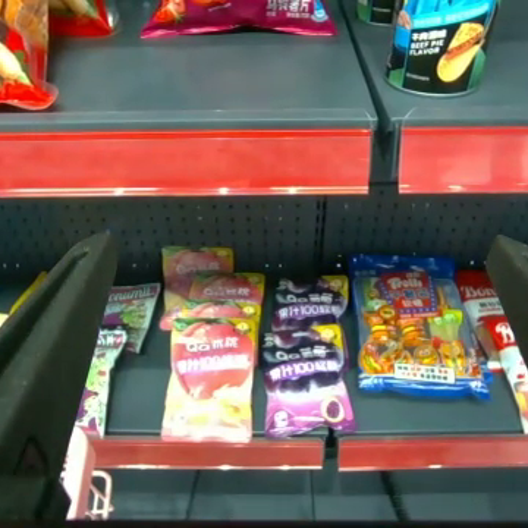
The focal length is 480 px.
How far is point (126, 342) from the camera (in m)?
0.67
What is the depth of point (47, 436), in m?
0.09
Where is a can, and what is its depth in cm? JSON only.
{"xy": [440, 27], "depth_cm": 29.4}
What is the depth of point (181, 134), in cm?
29.2
